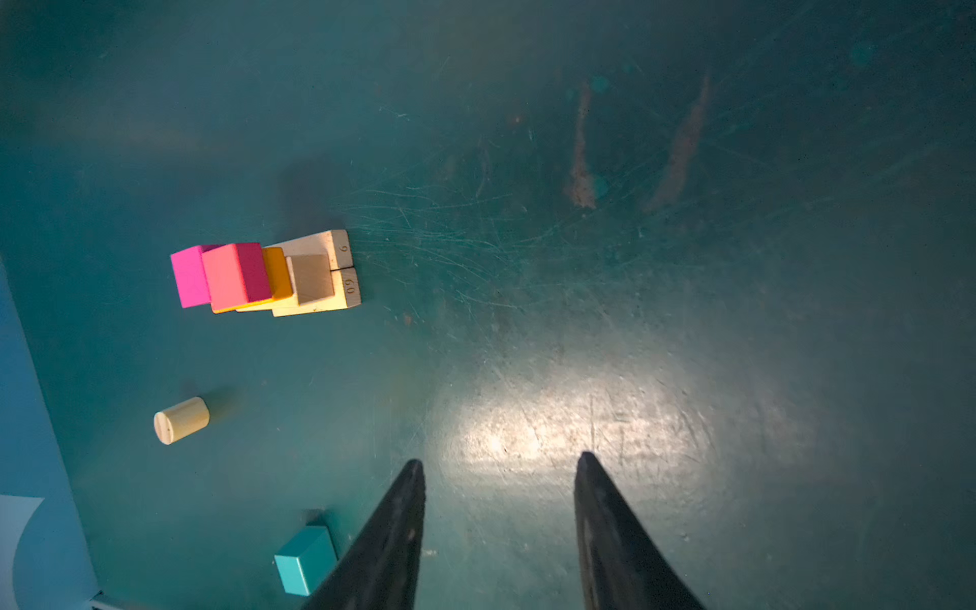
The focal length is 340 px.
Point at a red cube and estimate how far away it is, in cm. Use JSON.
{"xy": [235, 268], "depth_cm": 17.7}
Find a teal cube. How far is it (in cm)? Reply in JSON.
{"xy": [306, 557], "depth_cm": 27.0}
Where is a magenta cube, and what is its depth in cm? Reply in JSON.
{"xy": [188, 259], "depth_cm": 19.2}
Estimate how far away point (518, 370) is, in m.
0.206
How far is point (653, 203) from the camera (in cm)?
16.7
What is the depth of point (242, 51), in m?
0.258
